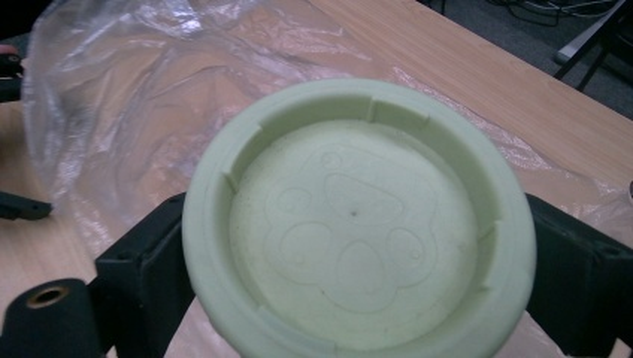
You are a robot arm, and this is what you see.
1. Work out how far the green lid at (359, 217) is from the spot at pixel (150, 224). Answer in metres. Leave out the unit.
0.048
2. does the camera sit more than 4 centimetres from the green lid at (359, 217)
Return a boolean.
true
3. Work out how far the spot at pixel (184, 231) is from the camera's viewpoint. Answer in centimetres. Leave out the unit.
7.0
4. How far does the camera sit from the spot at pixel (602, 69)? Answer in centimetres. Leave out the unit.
126.7
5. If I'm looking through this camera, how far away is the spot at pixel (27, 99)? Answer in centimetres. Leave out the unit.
27.5
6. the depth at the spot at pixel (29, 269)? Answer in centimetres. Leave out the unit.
23.8
